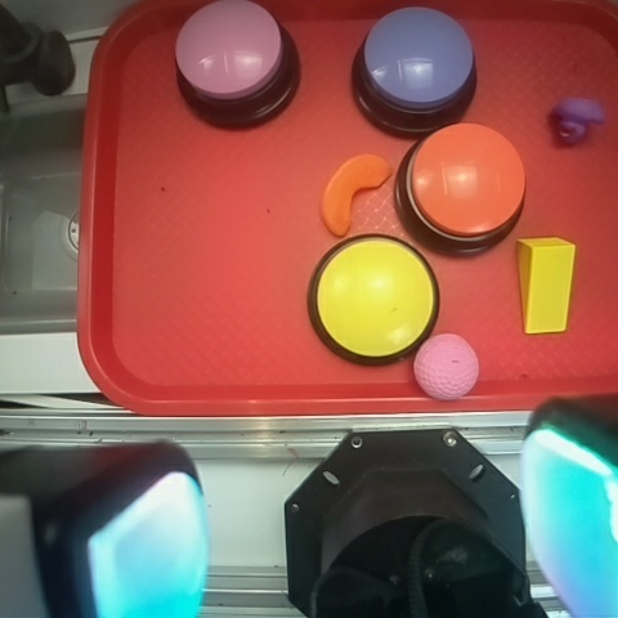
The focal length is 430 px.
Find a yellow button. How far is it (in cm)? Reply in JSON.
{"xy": [375, 292], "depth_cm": 25.7}
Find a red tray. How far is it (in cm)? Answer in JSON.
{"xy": [205, 238], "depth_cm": 29.9}
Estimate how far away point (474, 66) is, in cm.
28.1
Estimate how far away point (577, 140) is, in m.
0.30
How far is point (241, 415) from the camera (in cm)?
28.7
